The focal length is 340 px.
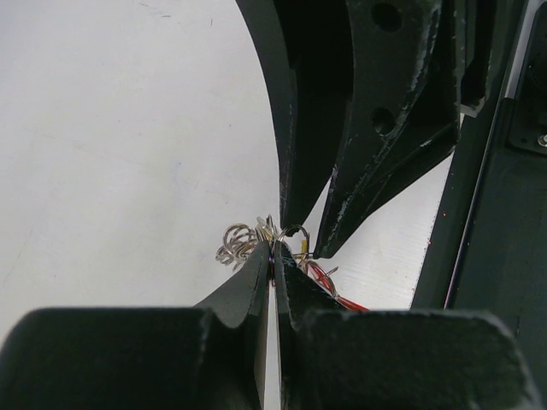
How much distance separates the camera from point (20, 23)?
48.9 centimetres

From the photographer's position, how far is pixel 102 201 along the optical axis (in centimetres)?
40.8

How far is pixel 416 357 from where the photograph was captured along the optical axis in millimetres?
31

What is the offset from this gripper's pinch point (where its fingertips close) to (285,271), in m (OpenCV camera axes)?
(0.005, 0.002, -0.042)

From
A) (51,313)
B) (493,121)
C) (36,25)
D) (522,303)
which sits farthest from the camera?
(36,25)

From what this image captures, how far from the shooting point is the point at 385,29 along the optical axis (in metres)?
0.09

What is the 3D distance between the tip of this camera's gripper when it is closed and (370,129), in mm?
67

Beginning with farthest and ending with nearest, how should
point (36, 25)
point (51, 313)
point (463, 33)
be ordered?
1. point (36, 25)
2. point (463, 33)
3. point (51, 313)

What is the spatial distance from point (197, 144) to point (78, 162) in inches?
6.17

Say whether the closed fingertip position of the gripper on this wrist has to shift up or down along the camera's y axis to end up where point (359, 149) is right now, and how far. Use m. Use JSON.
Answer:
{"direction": "up", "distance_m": 0.039}

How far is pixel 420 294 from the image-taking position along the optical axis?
1.149 ft

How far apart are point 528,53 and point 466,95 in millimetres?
373

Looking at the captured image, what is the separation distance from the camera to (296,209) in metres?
0.16

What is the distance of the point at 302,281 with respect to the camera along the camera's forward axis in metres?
0.10

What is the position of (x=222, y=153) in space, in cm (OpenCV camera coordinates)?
(-6.4, -6.9, 40.8)

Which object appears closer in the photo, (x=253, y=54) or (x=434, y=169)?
(x=434, y=169)

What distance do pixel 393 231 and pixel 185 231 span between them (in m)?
0.23

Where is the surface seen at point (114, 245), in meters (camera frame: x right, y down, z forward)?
(-0.189, 0.041, 0.393)

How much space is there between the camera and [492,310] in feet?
1.10

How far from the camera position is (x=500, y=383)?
0.03 metres

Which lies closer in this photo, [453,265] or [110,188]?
[453,265]

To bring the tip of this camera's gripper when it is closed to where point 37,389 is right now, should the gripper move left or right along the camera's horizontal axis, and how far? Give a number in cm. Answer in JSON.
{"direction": "left", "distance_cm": 1.9}

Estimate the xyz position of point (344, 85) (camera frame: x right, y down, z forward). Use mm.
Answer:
(27, -49, 131)

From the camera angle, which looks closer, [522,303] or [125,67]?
[522,303]

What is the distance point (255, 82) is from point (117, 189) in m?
0.22

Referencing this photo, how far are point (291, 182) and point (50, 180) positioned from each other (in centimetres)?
39.9

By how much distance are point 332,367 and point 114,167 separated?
44.4 cm
